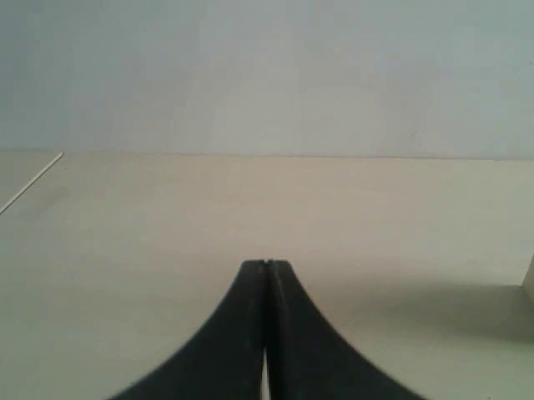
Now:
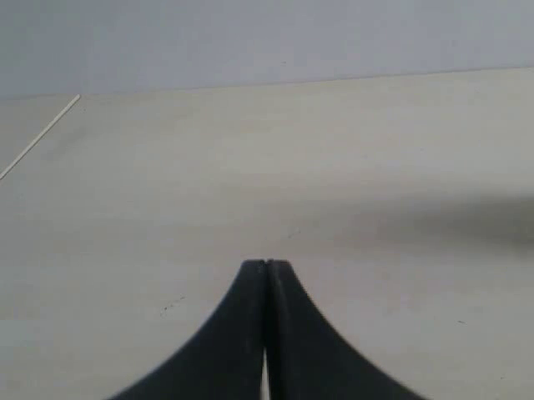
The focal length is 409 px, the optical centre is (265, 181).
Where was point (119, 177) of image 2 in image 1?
[95, 242]
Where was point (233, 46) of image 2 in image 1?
[214, 120]
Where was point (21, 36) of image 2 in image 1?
[12, 95]
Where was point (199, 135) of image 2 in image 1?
[176, 202]
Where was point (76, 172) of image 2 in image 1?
[53, 233]
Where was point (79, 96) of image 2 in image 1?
[62, 153]
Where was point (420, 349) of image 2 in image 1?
out of view
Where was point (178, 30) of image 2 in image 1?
[164, 102]
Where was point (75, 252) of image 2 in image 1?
[46, 319]
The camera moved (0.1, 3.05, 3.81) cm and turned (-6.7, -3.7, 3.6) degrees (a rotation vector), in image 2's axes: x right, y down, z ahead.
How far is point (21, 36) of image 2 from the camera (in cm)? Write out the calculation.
In image 1: (12, 95)
Lens distortion: small
With the camera's turn undone = (12, 95) rotated by (6.7, 3.7, -3.6) degrees = (34, 63)
Disparity in y = 63 - 36 = 27 px
Pixels from centre = 63 - 181 = -118 px
Depth = (focal length * move down - pixels from centre * move ahead) / disparity = (409 * 3.05 - (-118) * 3.81) / 27 = (1247.45 - (-449.58)) / 27 = 1697.03 / 27 = 62.9 cm
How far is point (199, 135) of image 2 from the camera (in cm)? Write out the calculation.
In image 1: (176, 202)
Lens distortion: small
With the camera's turn undone = (176, 202) rotated by (6.7, 3.7, -3.6) degrees = (203, 159)
Disparity in y = 159 - 135 = 24 px
Pixels from centre = 159 - 181 = -22 px
Depth = (focal length * move down - pixels from centre * move ahead) / disparity = (409 * 3.05 - (-22) * 3.81) / 24 = (1247.45 - (-83.82)) / 24 = 1331.27 / 24 = 55.5 cm
